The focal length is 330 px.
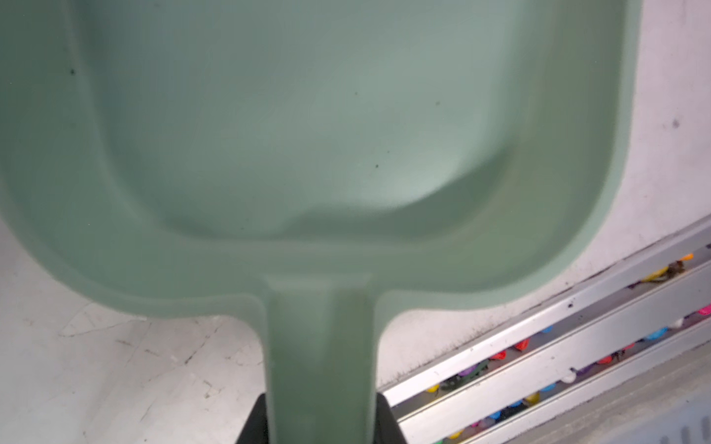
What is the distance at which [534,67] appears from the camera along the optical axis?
10.0 centimetres

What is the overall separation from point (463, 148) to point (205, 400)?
0.12m

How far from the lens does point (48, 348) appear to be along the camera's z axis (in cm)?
10.2

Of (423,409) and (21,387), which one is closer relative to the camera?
(21,387)

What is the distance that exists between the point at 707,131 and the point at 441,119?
10.1 centimetres

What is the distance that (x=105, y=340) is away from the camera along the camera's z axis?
0.10 m

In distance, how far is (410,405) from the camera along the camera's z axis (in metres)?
0.15

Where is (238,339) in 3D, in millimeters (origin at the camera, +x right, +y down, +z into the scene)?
(-42, 39, 116)

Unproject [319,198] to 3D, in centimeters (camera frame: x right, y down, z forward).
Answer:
(-1.1, -0.7, 10.1)

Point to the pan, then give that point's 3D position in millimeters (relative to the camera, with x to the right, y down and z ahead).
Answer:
(308,87), at (-14, -36, 96)

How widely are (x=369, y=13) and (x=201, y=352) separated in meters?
0.12

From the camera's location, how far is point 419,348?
0.13 metres

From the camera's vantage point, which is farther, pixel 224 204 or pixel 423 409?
pixel 423 409

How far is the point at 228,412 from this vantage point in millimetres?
124

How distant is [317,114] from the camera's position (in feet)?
0.32

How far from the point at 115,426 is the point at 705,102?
0.24 meters

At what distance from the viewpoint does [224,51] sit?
90 millimetres

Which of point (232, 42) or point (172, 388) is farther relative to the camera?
point (172, 388)
